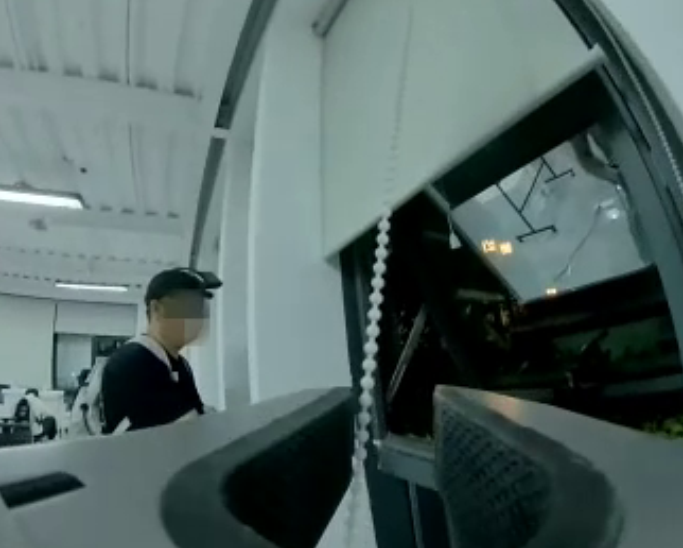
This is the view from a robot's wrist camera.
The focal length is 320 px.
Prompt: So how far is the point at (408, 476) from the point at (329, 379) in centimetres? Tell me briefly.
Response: They're about 28.9 cm apart.

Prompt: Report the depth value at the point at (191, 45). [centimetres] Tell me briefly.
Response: Approximately 145.0 cm.

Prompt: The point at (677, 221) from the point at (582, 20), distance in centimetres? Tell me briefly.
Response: 30.2 cm or so.

